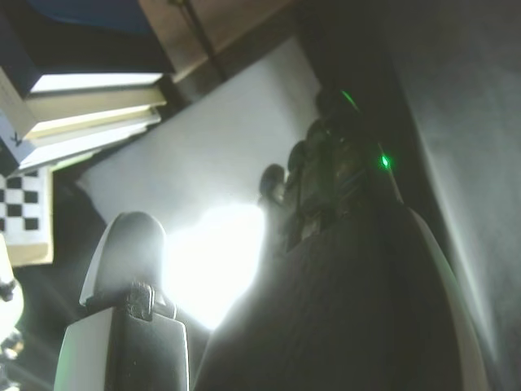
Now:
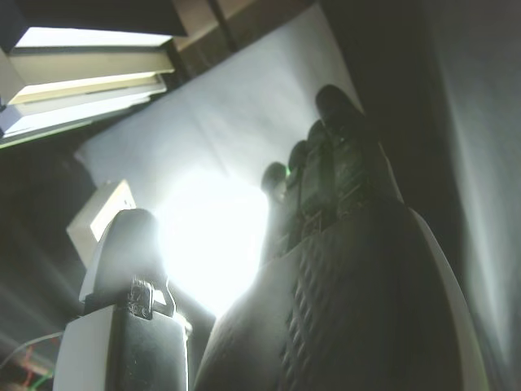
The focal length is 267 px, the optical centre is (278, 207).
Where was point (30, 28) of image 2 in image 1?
[43, 76]
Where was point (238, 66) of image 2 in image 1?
[226, 95]
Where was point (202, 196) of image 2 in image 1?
[198, 215]
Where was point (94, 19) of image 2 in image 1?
[95, 66]
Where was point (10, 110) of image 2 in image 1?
[25, 144]
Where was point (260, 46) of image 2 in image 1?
[243, 77]
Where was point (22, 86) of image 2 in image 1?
[35, 123]
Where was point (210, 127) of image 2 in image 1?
[203, 151]
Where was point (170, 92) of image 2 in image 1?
[164, 122]
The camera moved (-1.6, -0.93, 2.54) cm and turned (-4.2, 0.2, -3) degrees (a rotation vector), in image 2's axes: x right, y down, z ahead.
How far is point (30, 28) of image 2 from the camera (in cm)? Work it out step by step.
Match in image 1: (43, 76)
Lens distortion: too large to triangulate
Depth by eye ≈ 14.0 cm
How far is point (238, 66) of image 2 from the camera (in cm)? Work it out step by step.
Match in image 1: (226, 95)
Lens distortion: small
With the camera's turn undone = (226, 95) rotated by (4.2, -0.2, 3) degrees = (230, 68)
Shift in x = 230 − 238 = -8 px, too small to triangulate
Depth by eye ≈ 34.7 cm
